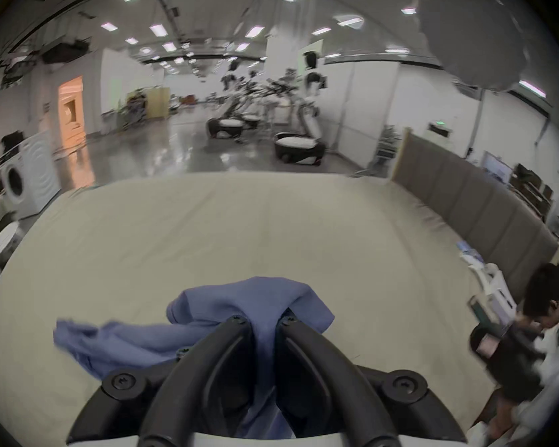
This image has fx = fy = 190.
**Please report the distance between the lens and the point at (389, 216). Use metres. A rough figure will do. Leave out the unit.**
0.7

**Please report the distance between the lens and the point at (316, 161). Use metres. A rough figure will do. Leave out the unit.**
2.5

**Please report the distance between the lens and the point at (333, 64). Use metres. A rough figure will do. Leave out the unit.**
2.8

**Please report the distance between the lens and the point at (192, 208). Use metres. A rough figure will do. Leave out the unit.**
0.5

